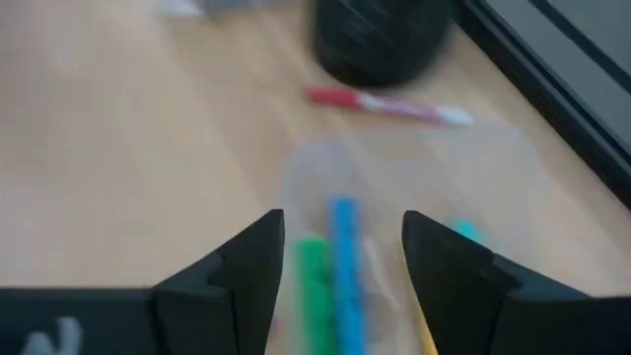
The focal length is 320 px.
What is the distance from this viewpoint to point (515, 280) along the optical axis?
0.06m

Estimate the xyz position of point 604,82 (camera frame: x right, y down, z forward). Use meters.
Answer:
(0.236, -0.078, 0.259)

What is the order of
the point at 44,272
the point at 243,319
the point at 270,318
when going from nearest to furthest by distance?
the point at 243,319, the point at 270,318, the point at 44,272

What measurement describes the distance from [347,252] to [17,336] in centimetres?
17.4

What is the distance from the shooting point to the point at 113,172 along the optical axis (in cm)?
23.8

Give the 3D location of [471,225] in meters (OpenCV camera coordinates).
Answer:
(0.104, 0.031, 0.211)

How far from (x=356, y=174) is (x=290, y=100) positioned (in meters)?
0.08

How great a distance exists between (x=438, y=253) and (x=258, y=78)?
22.5 cm

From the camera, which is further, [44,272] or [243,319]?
[44,272]

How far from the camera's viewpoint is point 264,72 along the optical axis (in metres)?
0.27

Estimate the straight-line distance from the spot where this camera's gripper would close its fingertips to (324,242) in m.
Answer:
0.11

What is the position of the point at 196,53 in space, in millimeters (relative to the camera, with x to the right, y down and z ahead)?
(-101, -107, 274)

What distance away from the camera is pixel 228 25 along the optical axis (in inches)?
11.21

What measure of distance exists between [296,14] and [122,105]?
16.8cm

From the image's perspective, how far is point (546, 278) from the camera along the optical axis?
2.48 inches

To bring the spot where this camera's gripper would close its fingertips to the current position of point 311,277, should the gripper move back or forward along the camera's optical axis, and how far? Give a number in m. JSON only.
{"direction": "forward", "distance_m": 0.093}

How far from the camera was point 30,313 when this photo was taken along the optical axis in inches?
1.38

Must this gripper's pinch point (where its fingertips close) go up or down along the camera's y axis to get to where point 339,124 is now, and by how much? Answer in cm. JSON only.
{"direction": "up", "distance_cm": 6.1}

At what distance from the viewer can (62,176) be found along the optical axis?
236mm

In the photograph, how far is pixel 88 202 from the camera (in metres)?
0.23

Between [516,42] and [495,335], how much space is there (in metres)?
0.29

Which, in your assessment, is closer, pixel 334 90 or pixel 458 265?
pixel 458 265

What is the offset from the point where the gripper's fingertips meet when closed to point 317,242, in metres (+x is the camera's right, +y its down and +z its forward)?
(-0.008, 0.024, 0.106)

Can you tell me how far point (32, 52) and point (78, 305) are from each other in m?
0.34

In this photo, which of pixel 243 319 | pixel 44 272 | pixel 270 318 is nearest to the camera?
pixel 243 319

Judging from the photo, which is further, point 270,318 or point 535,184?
point 535,184

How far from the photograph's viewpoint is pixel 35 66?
0.27 metres
